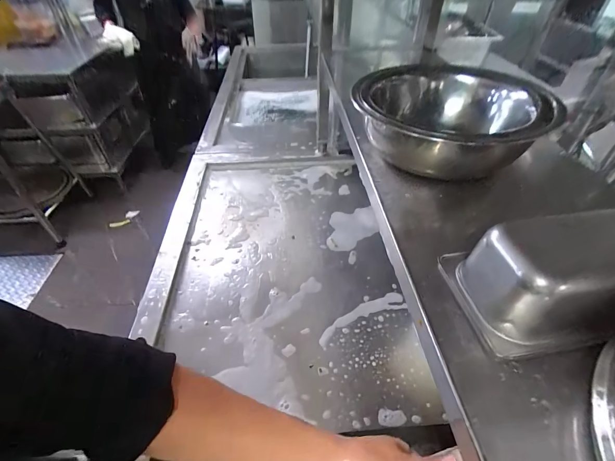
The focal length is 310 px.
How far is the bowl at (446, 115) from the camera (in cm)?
43.6
